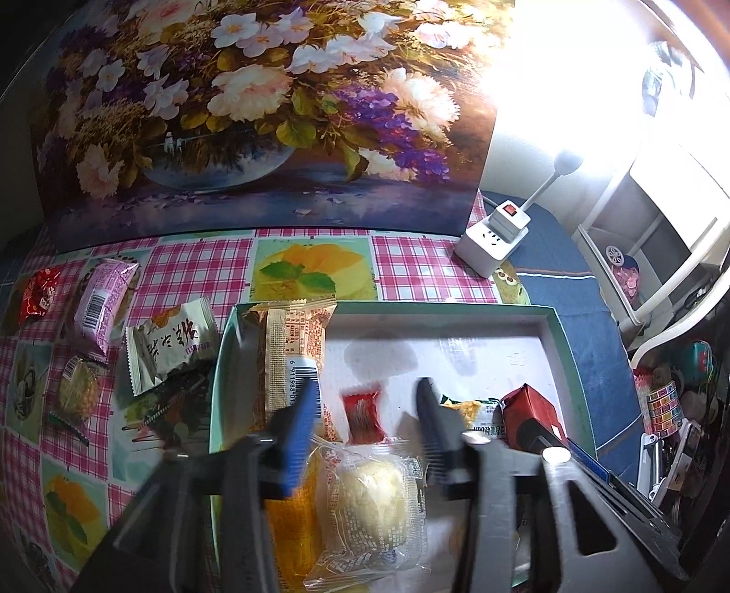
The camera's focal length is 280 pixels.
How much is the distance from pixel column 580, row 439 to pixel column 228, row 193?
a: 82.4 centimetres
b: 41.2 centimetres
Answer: b: 41.2 centimetres
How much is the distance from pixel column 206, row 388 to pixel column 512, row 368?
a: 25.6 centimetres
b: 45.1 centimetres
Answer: a: 25.6 centimetres
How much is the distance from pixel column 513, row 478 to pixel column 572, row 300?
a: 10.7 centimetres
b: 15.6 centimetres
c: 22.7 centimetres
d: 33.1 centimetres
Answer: d: 33.1 centimetres
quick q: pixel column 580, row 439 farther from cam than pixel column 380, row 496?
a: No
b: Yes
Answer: b: Yes
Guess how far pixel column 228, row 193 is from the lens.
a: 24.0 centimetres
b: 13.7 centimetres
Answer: a: 24.0 centimetres
